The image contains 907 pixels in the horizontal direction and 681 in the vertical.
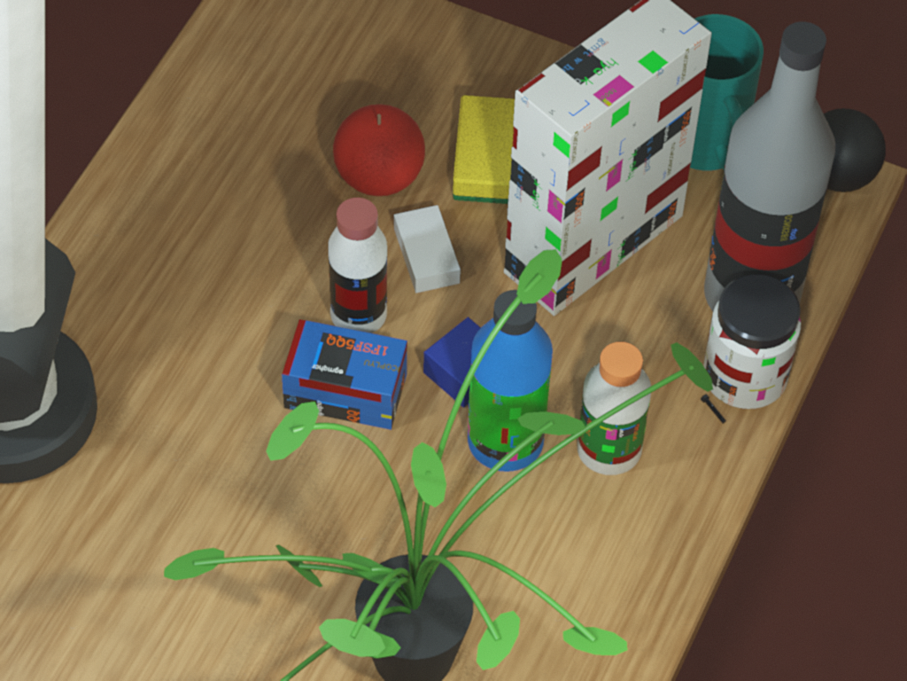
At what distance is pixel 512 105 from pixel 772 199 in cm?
30.1

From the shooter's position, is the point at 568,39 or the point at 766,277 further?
the point at 568,39

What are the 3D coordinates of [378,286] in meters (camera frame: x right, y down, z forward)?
(-0.056, -0.040, 1.945)

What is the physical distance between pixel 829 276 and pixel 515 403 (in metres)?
0.33

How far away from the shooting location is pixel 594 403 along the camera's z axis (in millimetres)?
1857

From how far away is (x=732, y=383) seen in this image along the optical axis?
6.330ft

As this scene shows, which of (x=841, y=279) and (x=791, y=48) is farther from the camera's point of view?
(x=841, y=279)

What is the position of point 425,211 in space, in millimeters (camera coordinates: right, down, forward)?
(-22, -101, 2033)

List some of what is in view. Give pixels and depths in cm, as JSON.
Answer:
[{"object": "bottle", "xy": [358, 268], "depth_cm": 191.4}, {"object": "block", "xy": [426, 249], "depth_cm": 201.2}]

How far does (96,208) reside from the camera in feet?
6.73

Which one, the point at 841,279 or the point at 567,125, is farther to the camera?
the point at 841,279

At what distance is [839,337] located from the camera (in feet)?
10.24

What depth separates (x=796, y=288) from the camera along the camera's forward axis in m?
1.97

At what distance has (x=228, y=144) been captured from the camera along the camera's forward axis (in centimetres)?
208.9

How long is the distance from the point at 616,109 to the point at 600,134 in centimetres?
2.2

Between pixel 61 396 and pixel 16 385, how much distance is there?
10.5 centimetres

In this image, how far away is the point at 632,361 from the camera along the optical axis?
1838 mm

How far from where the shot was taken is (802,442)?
3.04 meters
